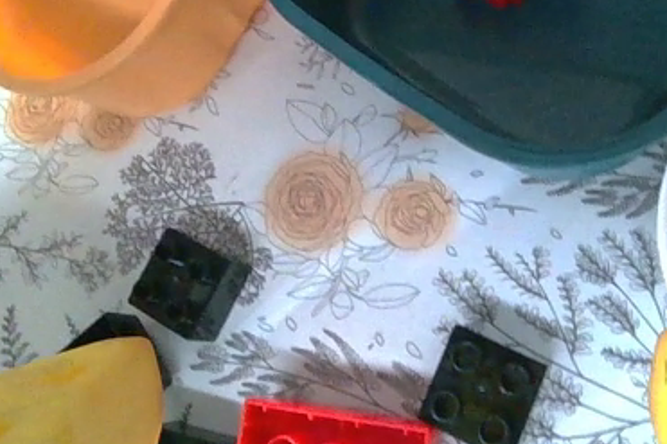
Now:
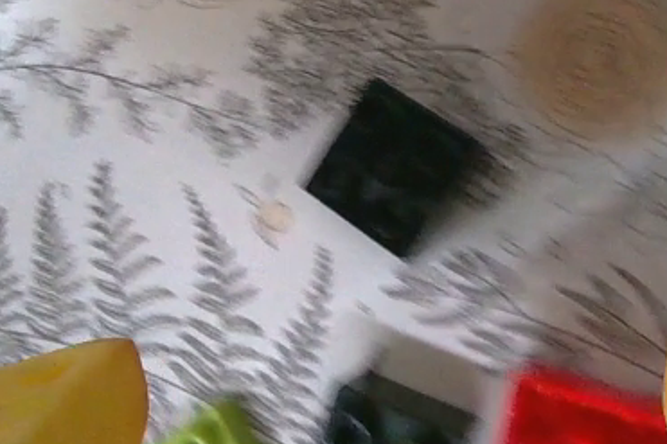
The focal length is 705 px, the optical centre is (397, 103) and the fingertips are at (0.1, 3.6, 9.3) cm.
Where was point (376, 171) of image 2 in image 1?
[175, 287]
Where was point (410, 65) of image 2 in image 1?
[202, 216]
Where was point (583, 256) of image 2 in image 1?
[306, 325]
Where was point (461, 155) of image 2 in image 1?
[231, 270]
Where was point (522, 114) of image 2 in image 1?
[267, 239]
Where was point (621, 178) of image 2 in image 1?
[325, 273]
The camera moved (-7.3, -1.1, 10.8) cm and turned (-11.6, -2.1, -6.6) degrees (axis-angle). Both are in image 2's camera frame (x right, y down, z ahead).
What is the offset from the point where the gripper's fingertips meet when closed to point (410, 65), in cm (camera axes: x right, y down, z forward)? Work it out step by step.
Same point in image 1: (202, 216)
Lens distortion: small
Without the rotation = (202, 216) rotated by (11.6, 2.1, 6.6) degrees = (228, 51)
Disparity in x = 228 - 410 = -182 px
Pixels from centre = 228 - 397 = -169 px
Depth = (focal length × move right - pixels from centre × move ahead) / disparity = (705 × (-7.3) - (-169) × 10.8) / (-182) = (-5146.5 - (-1825.2)) / (-182) = -3321.3 / (-182) = 18.2 cm
Right of the camera = (x - centre x) × depth / focal length = (410 - 397) × 18.2 / 705 = 0.3 cm
Down from the camera = (y - centre y) × depth / focal length = (65 - 103) × 18.2 / 705 = -1.0 cm
Offset = (right, down, depth) - fingertips = (0.3, -1.0, 18.2) - (0.1, 3.6, 9.3) = (0.2, -4.6, 8.9) cm
Between the fingers? no
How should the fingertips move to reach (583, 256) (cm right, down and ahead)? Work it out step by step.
Same point in image 1: (306, 325)
Lens distortion: small
Without the rotation = (306, 325) rotated by (11.6, 2.1, 6.6) degrees = (319, 165)
Disparity in x = 319 - 583 = -264 px
Pixels from centre = 319 - 397 = -78 px
Depth = (focal length × move right - pixels from centre × move ahead) / disparity = (705 × (-7.3) - (-78) × 10.8) / (-264) = (-5146.5 - (-842.4)) / (-264) = -4304.1 / (-264) = 16.3 cm
Right of the camera = (x - centre x) × depth / focal length = (583 - 397) × 16.3 / 705 = 4.3 cm
Down from the camera = (y - centre y) × depth / focal length = (256 - 103) × 16.3 / 705 = 3.5 cm
Offset = (right, down, depth) - fingertips = (4.3, 3.5, 16.3) - (0.1, 3.6, 9.3) = (4.2, -0.1, 7.0) cm
Between the fingers? no
